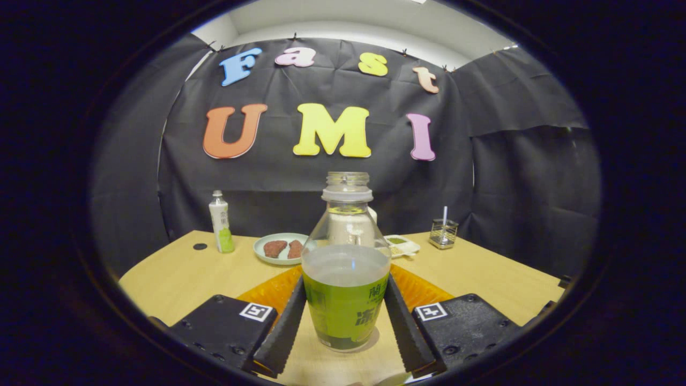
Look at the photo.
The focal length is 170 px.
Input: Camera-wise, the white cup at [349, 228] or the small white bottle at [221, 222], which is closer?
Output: the white cup
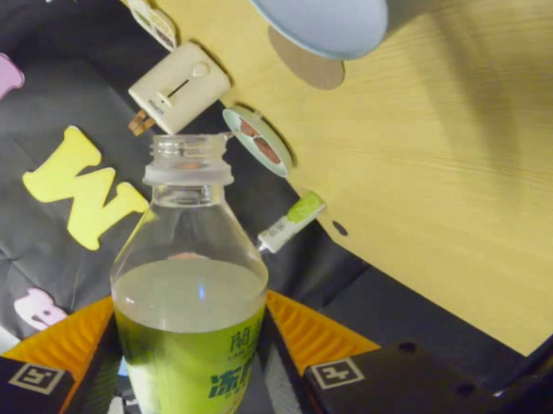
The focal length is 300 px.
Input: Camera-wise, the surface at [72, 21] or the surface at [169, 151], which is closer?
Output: the surface at [169, 151]
